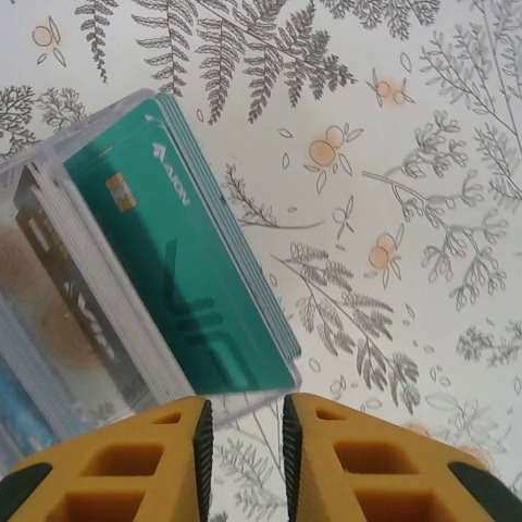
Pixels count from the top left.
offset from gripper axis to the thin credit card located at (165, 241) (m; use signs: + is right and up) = [-0.025, 0.020]
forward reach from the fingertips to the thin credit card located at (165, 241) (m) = 0.049
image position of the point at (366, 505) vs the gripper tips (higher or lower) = lower
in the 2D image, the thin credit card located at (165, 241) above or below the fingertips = above
